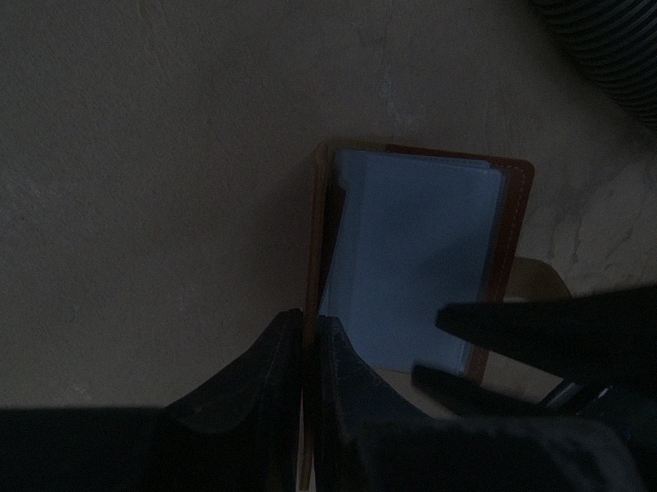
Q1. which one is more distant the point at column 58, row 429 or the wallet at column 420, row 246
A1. The wallet at column 420, row 246

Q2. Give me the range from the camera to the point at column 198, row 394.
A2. 3.2 inches

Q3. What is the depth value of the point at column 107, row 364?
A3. 7.1 inches

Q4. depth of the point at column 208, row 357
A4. 7.7 inches

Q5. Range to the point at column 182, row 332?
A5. 7.3 inches

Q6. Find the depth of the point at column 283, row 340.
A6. 4.4 inches

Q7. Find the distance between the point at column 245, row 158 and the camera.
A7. 6.8 inches

